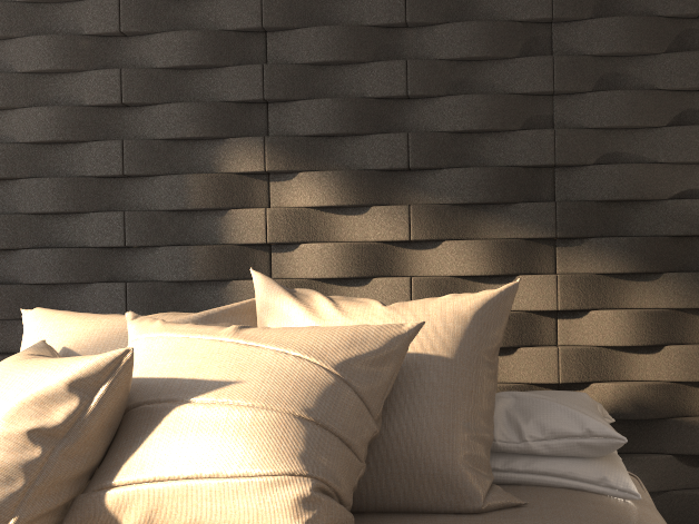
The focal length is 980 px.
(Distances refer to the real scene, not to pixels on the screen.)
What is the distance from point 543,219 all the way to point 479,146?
0.27 meters

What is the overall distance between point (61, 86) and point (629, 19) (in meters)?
1.60

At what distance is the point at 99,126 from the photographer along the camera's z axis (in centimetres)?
285

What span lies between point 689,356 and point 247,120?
138 centimetres

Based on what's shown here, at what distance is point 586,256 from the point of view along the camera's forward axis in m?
2.64

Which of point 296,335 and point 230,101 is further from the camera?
point 230,101

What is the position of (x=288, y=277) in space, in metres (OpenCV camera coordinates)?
(-0.17, 0.04, 2.78)

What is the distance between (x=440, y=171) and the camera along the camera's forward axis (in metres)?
2.70

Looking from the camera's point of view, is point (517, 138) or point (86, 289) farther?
point (86, 289)

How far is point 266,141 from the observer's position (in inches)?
108

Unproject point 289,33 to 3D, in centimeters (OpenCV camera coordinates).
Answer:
(-16, -64, 277)

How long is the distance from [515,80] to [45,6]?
1350 millimetres

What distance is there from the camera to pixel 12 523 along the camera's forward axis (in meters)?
1.68

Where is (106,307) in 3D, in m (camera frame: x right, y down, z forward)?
(-0.68, 0.13, 2.82)

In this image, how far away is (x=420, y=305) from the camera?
7.06 ft

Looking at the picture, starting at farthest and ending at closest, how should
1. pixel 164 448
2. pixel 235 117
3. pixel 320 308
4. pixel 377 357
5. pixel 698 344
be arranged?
pixel 235 117, pixel 698 344, pixel 320 308, pixel 377 357, pixel 164 448

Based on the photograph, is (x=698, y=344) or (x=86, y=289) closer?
(x=698, y=344)

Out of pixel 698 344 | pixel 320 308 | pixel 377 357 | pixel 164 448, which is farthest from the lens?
pixel 698 344

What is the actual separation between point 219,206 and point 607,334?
3.70ft

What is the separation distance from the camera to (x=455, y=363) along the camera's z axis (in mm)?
2049

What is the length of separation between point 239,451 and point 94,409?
0.27m

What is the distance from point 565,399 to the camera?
2302 mm

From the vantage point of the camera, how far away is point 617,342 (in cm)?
260
